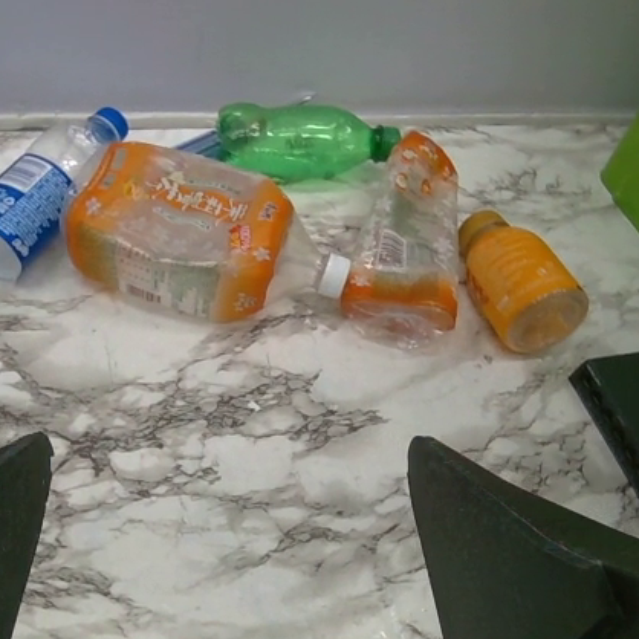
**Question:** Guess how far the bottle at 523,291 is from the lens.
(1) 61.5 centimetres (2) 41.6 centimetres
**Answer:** (2) 41.6 centimetres

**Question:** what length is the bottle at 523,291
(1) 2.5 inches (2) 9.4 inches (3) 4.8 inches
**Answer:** (3) 4.8 inches

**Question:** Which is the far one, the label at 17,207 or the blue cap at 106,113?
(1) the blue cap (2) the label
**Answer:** (1) the blue cap

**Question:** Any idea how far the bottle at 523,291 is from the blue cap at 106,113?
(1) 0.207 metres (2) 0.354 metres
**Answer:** (2) 0.354 metres

